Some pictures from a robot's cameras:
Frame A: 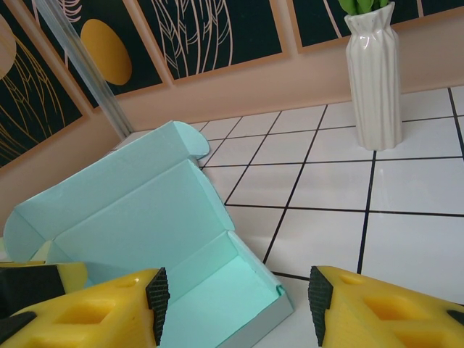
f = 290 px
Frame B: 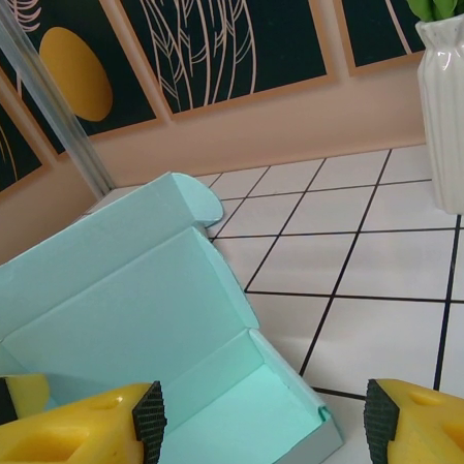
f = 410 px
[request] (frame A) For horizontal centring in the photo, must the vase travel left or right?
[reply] left
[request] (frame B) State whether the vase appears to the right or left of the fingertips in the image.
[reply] right
